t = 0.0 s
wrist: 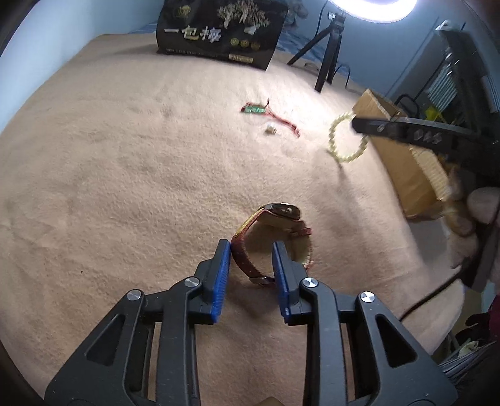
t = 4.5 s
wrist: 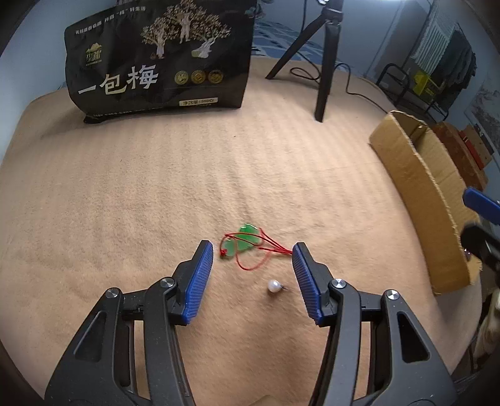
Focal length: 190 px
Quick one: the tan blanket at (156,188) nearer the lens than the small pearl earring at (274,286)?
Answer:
No
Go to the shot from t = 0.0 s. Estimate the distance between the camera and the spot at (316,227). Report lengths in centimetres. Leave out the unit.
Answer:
16.1
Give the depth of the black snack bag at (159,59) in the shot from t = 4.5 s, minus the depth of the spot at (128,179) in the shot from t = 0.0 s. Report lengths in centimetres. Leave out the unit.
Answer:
2.1
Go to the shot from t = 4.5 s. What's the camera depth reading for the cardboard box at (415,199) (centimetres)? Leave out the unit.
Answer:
17.5
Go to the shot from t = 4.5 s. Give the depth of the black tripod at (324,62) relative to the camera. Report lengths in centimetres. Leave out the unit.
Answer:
21.1
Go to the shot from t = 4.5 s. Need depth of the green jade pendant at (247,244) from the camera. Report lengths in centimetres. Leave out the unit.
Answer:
14.3
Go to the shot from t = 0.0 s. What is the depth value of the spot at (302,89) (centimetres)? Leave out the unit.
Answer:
32.0
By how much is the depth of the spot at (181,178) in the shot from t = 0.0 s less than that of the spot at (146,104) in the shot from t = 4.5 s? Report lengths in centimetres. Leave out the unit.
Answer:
4.1
